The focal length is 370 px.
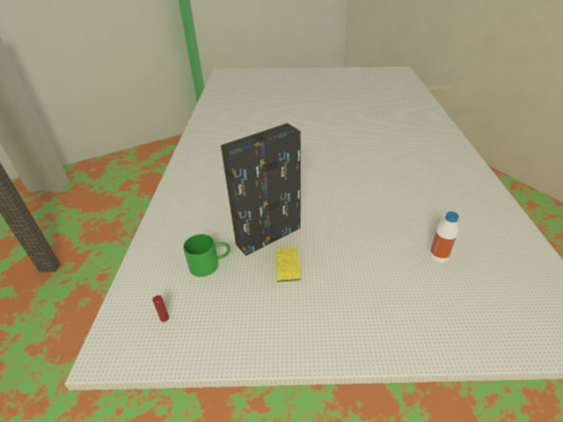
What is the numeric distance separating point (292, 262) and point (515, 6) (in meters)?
2.348

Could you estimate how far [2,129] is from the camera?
2.336 meters

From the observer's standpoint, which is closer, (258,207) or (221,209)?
(258,207)

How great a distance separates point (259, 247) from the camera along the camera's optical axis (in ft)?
3.336

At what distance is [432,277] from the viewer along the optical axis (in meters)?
0.923

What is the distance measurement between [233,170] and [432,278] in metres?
0.563

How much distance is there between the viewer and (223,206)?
1.180m

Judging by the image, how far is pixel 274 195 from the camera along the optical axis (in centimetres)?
94.9

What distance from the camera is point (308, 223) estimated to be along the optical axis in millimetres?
1100

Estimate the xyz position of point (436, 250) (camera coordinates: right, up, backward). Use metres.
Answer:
(0.405, -0.102, -0.946)

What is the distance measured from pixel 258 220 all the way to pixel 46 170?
218.3 cm

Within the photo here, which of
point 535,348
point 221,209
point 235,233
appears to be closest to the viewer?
point 535,348

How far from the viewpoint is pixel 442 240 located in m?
0.917

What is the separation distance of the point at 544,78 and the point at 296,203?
83.76 inches

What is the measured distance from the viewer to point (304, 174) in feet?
4.290

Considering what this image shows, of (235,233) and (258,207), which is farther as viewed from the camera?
(235,233)

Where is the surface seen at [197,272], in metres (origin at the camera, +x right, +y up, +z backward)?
(-0.212, -0.157, -0.944)
